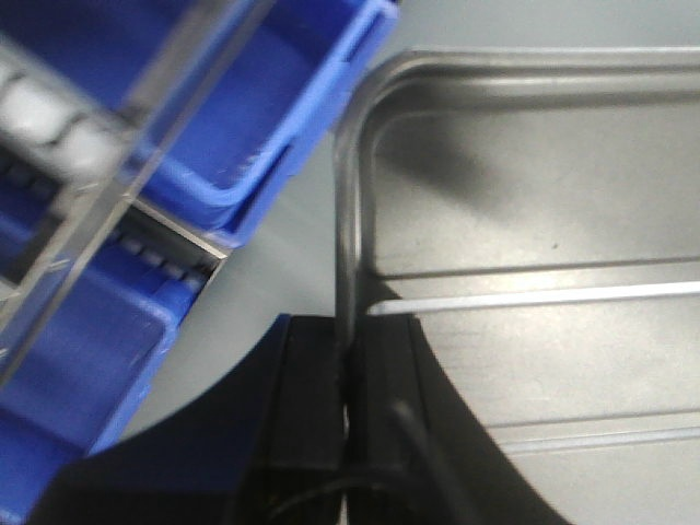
What's the camera's distance to the tray at (547, 219)? (in inches)
6.0 inches
distance camera the surface at (116, 480)
(in inches)
2.2 inches
Camera-to-surface at (281, 453) range? (in inches)
2.9 inches
Estimate how far from the lens the surface at (429, 503) is. (in inches)
2.4 inches
Along the viewing direction, how far away is the surface at (511, 329)? (in inches)
6.2 inches
Does the camera see the surface at (193, 455) at a greater distance than the surface at (628, 132)?
no
